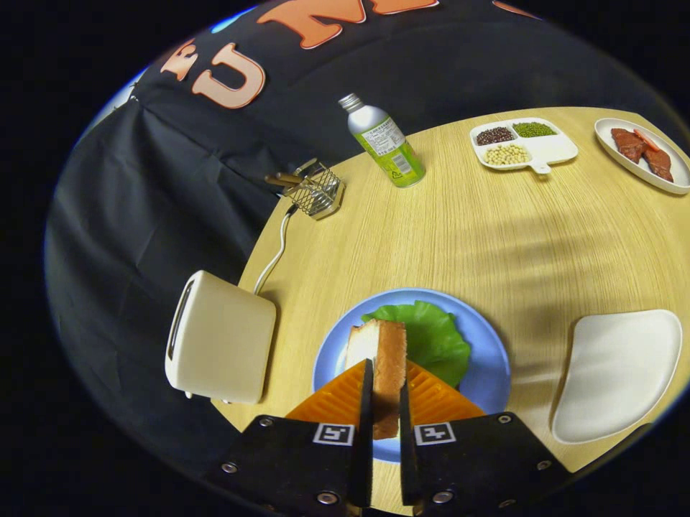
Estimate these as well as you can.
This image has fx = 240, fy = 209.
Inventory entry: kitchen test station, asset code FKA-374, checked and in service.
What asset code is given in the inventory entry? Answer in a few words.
FKA-374

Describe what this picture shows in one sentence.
A gripper holds a piece of bread over a blue plate with a green leaf on a wooden table, with a toaster, a bottle, a wire basket and several white dishes around it.

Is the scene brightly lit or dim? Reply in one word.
Bright

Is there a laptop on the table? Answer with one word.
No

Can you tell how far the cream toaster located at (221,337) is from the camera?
29.1 centimetres.

